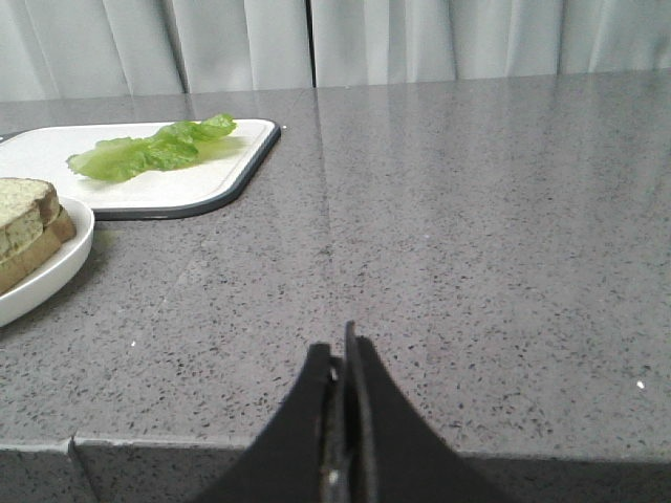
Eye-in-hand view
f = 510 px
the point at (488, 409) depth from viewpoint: 20 centimetres
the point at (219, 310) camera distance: 27 centimetres
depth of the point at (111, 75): 77 centimetres
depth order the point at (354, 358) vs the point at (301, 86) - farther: The point at (301, 86)
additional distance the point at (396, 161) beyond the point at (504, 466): 27 centimetres
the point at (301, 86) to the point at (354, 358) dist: 70 centimetres
